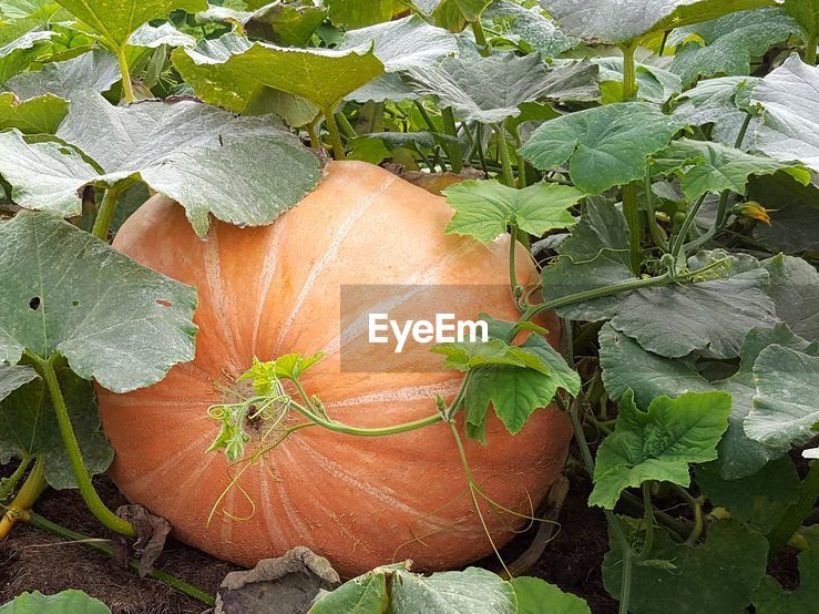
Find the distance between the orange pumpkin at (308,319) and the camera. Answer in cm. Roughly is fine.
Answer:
163 cm
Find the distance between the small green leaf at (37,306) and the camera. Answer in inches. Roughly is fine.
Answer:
61 in
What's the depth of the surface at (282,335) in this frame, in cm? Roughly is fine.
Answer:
163 cm
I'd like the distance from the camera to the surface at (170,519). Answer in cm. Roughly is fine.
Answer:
171 cm
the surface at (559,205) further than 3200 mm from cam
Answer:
No
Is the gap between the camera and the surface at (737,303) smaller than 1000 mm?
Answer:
No
